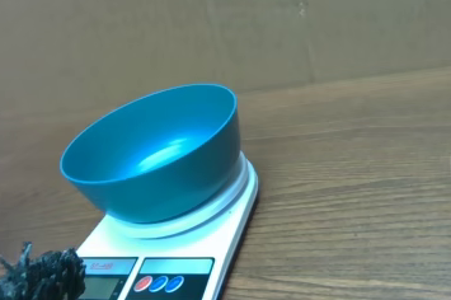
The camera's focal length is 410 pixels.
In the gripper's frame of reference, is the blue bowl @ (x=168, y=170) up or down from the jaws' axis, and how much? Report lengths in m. down by 0.097
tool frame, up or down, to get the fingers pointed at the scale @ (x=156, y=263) down
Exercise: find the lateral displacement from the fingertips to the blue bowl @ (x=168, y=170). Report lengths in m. left by 0.092
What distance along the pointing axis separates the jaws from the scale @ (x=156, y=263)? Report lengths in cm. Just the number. 19.1
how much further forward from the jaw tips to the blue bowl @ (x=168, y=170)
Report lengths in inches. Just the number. 8.1
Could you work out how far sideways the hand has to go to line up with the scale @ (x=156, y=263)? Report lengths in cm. left by 10.8
